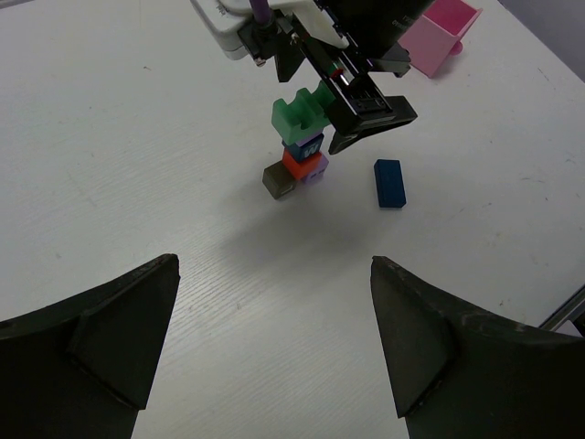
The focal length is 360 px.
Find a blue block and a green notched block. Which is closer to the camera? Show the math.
Blue block: pixel (387, 169), depth ≈ 44.1 cm
Green notched block: pixel (302, 118), depth ≈ 31.6 cm
Compare the depths: 31.6 < 44.1
Closer to the camera: green notched block
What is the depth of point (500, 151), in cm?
49.5
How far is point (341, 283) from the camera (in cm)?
39.6
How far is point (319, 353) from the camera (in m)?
0.36
